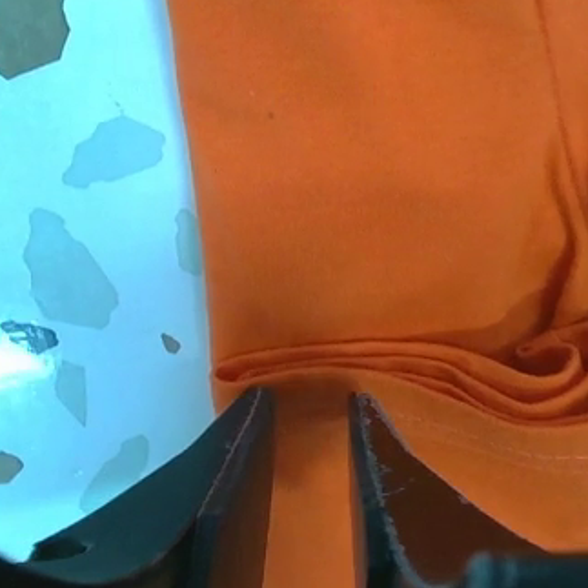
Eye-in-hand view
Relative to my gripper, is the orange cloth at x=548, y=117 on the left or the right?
right
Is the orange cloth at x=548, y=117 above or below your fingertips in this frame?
above
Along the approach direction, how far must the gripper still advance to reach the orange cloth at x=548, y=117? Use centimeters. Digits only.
4
